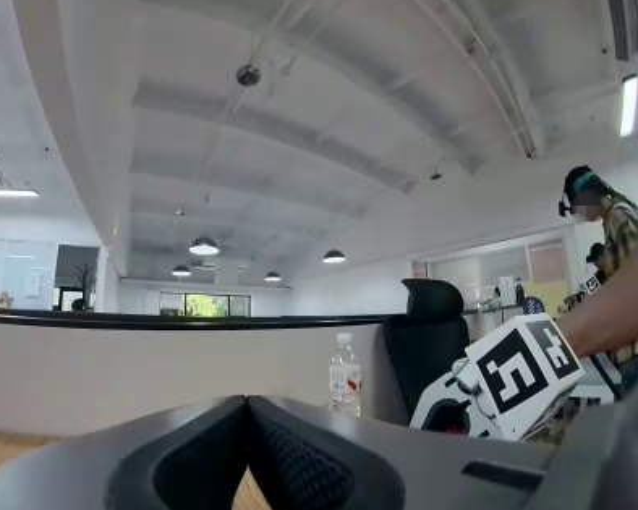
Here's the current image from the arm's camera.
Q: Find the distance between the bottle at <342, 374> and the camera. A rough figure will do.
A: 48 cm
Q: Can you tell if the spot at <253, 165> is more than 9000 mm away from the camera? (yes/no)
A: no
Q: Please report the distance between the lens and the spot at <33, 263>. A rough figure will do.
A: 230 cm
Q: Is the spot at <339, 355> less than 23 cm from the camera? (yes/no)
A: no
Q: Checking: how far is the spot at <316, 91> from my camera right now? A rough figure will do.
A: 280 cm
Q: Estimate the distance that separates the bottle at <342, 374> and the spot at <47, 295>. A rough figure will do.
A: 479 cm
